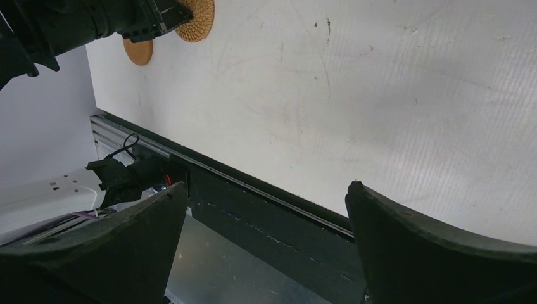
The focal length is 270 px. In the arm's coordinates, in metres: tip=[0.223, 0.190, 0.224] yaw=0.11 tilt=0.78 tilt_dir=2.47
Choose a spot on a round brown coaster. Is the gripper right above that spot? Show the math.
Round brown coaster: pixel (192, 31)
Spot straight below the gripper: (375, 116)
Gap right in the image ≈ -0.288 m
Gap up in the image ≈ 0.100 m
Image right, in the arm's axes = (cos(yaw), sin(yaw)) = (cos(0.11), sin(0.11)) = (0.994, 0.110)
Image up, in the arm's axes = (-sin(yaw), cos(yaw)) = (-0.110, 0.994)
Move = gap right × image right + gap up × image up = -0.288 × (0.994, 0.110) + 0.100 × (-0.110, 0.994) = (-0.297, 0.068) m
New position = tip + move = (0.223, 0.190) + (-0.297, 0.068) = (-0.074, 0.258) m
Length of the move = √((-0.297)² + 0.068²) = 0.305 m
Lined up (within 0.02 m)? 0.305 ≥ 0.02, so no
